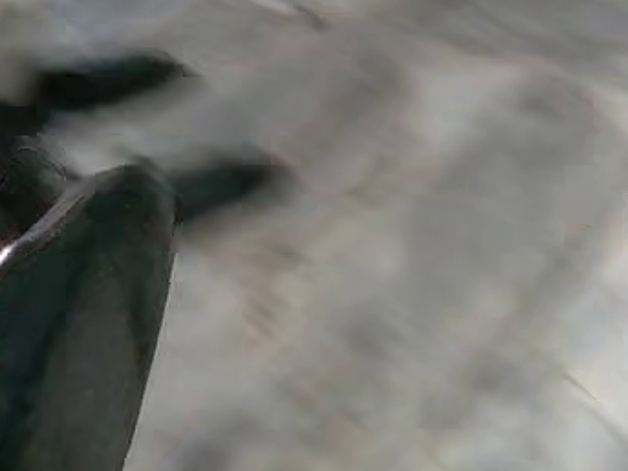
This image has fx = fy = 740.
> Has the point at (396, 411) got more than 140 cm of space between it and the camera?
Nope.
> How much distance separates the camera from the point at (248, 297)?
111.3 cm.
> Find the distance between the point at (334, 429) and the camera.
95.0 cm.
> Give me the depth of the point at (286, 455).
95.1 cm.
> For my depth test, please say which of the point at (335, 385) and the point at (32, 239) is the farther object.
The point at (335, 385).
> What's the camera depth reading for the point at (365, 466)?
91.6 cm.
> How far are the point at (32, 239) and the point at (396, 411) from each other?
89.4 cm.
